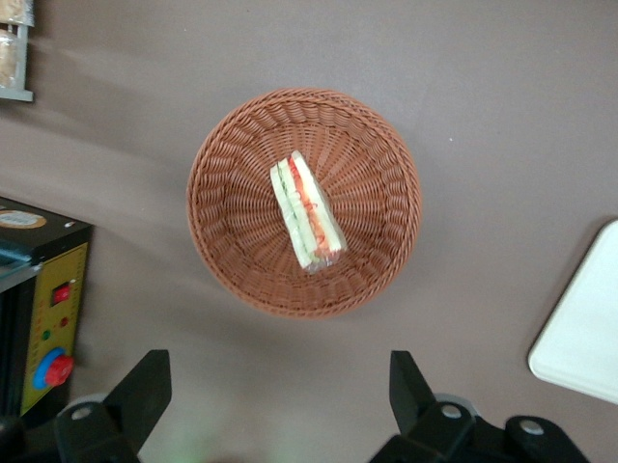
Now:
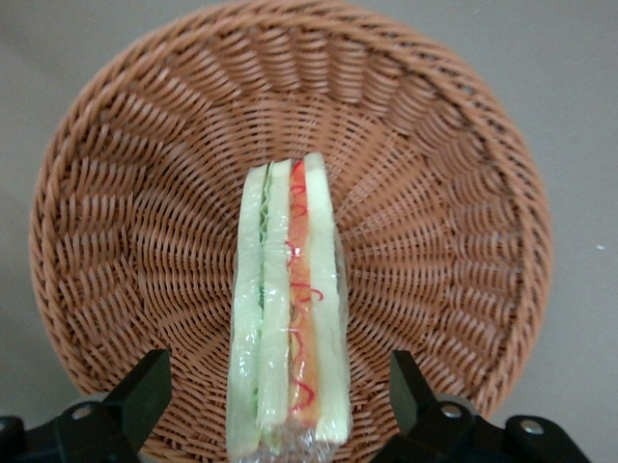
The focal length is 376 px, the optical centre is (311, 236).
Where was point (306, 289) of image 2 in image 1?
[310, 205]
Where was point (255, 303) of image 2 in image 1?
[293, 217]
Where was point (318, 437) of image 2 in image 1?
[330, 250]
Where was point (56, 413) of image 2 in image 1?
[222, 327]
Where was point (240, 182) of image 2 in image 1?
[268, 177]
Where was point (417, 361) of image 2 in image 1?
[383, 229]
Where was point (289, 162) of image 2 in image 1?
[285, 159]
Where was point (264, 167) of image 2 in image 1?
[276, 166]
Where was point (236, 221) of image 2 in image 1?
[272, 195]
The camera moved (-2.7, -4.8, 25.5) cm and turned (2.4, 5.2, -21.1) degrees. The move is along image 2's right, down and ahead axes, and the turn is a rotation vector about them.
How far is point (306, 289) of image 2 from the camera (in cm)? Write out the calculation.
Same point in image 1: (310, 205)
Lens distortion: small
Without the rotation = (310, 205) rotated by (-2.4, -5.2, 21.1) degrees = (285, 216)
Disparity in y = 216 − 289 = -73 px
Pixels from centre = 216 − 236 = -20 px
Depth = (focal length × move down − pixels from centre × move ahead) / disparity = (376 × (-4.8) − (-20) × 25.5) / (-73) = (-1804.8 − (-510)) / (-73) = -1294.8 / (-73) = 17.7 cm
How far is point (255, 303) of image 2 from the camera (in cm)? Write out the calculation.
Same point in image 1: (293, 217)
Lens distortion: small
Without the rotation = (293, 217) rotated by (-2.4, -5.2, 21.1) degrees = (265, 221)
Disparity in y = 221 − 303 = -82 px
Pixels from centre = 221 − 236 = -15 px
Depth = (focal length × move down − pixels from centre × move ahead) / disparity = (376 × (-4.8) − (-15) × 25.5) / (-82) = (-1804.8 − (-382.5)) / (-82) = -1422.3 / (-82) = 17.3 cm
